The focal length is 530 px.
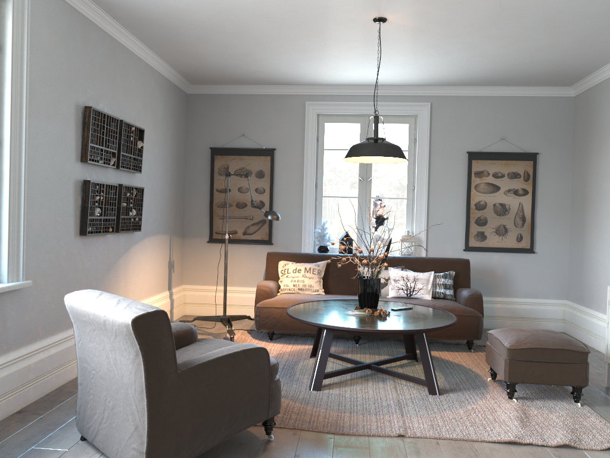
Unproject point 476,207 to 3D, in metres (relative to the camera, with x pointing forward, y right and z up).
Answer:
(6.01, 1.96, 0.21)

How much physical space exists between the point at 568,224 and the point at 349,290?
8.65ft

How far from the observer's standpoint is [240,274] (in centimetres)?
631

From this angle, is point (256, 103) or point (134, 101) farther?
point (256, 103)

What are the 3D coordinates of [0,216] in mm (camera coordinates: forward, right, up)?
(3082, -1774, 55)

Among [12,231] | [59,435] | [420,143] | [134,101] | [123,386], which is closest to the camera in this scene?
[123,386]

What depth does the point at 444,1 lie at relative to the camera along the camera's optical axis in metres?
3.68

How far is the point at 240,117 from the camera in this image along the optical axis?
20.6 feet

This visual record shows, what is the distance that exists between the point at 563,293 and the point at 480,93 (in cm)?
245

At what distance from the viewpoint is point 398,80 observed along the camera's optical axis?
19.0 ft

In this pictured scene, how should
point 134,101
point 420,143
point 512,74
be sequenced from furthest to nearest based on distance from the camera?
point 420,143, point 512,74, point 134,101

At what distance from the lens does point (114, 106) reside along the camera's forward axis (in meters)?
4.43

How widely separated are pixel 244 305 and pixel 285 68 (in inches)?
108

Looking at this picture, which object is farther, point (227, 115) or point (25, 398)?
point (227, 115)

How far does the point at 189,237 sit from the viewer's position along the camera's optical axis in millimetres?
6355

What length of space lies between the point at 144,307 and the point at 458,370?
2.87 m

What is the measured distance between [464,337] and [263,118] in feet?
10.9

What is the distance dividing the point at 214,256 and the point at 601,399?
4204 mm

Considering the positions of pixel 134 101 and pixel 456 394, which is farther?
pixel 134 101

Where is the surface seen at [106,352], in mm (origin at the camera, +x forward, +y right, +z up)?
(2495, -938, -597)

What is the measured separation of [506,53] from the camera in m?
4.77

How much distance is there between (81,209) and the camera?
391cm

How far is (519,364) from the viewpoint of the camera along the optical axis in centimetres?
349
